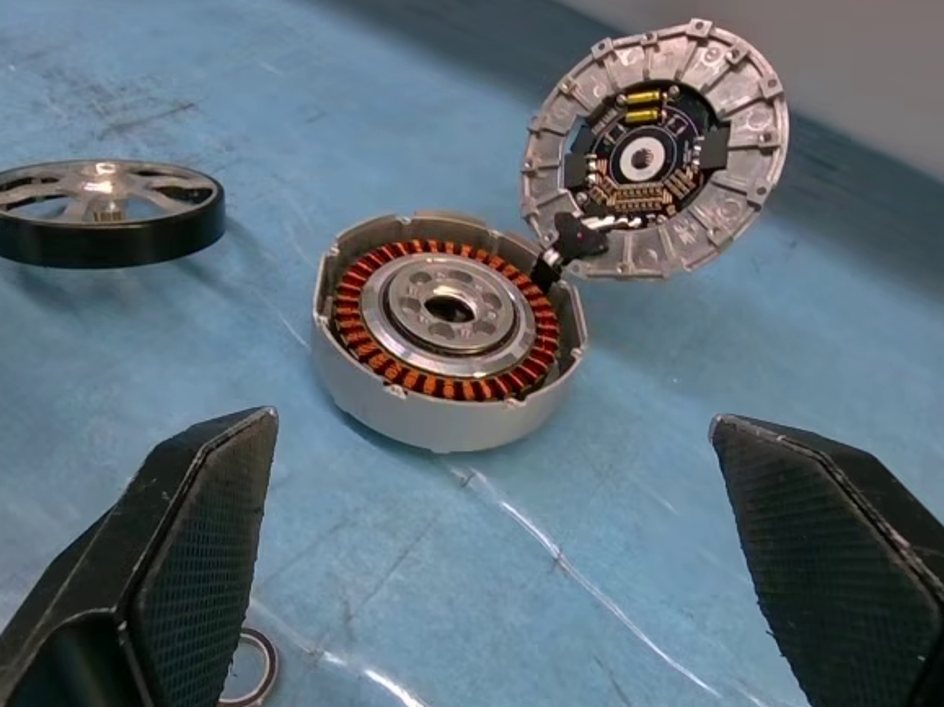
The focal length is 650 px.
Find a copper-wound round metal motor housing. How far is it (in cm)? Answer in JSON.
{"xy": [472, 399], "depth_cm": 19.4}
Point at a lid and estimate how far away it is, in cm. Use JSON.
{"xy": [659, 140], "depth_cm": 21.9}
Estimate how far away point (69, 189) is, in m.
0.221
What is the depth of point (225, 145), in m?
0.308
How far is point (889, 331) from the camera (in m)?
0.296
